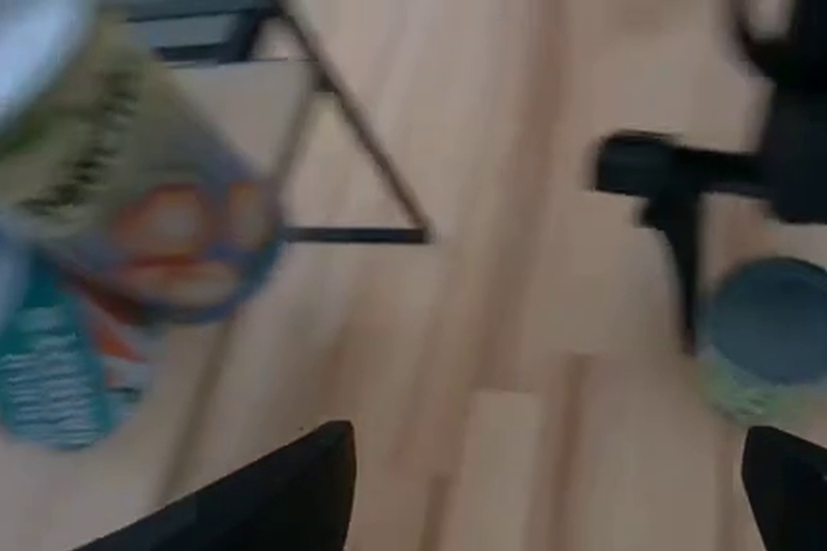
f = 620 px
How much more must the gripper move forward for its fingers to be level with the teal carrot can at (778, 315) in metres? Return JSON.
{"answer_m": 0.167}
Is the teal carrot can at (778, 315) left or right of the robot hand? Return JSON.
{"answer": "right"}
